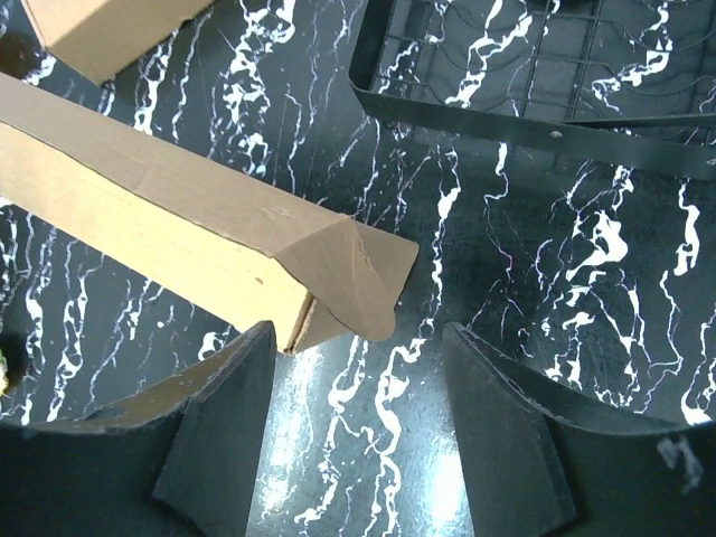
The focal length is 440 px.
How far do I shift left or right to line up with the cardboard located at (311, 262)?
Estimate: 1.7 centimeters left.
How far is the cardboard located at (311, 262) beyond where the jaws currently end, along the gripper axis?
The cardboard located at (311, 262) is 2.5 centimeters ahead.
